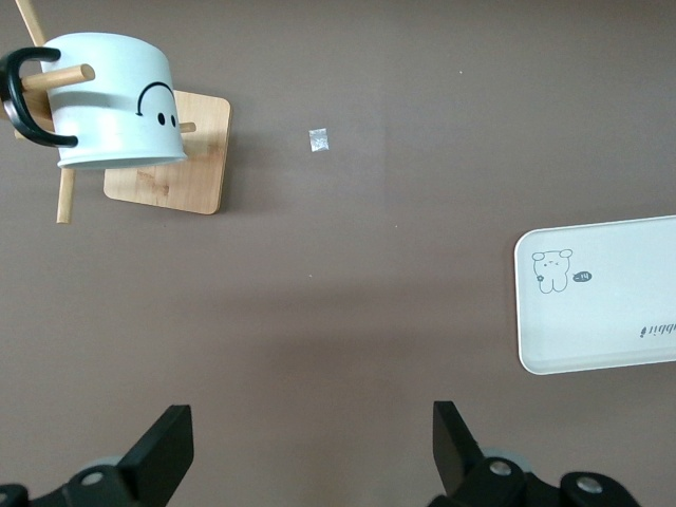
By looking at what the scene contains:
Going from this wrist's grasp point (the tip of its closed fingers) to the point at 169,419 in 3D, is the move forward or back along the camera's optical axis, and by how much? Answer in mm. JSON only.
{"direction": "back", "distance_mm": 28}

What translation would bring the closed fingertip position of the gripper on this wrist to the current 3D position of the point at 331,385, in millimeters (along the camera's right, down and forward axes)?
(-5, 127, 446)

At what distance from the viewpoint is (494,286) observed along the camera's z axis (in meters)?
0.596

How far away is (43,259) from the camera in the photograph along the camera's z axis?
1.924ft

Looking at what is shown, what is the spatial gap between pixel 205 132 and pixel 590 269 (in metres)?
0.581

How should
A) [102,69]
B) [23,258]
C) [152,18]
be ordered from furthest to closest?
1. [23,258]
2. [152,18]
3. [102,69]

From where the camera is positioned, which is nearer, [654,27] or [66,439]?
[654,27]

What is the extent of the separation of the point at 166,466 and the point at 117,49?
11.28 inches

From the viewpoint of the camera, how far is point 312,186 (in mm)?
577

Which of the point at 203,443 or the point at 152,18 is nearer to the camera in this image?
the point at 152,18

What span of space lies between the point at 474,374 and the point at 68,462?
0.633 m

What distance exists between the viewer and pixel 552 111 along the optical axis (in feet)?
1.859

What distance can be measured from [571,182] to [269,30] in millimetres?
471

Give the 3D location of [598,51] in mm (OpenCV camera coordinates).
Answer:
(353, -284, 557)

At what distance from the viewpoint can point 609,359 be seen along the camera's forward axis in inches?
23.84

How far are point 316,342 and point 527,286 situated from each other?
31.9cm

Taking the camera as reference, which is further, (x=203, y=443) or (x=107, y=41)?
(x=203, y=443)

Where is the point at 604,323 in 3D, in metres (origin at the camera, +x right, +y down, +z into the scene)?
(0.390, 0.097, 0.600)

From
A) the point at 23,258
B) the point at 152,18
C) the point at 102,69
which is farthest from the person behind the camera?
the point at 23,258

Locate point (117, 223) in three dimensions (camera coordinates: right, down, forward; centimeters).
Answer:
(-31.9, -4.9, 58.1)

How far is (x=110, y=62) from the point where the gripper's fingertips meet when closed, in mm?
278

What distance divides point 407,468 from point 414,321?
0.765 ft

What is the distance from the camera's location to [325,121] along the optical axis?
566 millimetres

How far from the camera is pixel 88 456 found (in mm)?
618

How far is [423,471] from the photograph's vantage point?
62.8 centimetres

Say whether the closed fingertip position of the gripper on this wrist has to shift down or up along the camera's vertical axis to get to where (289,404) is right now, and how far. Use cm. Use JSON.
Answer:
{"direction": "down", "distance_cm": 15.7}

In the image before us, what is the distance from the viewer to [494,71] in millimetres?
559
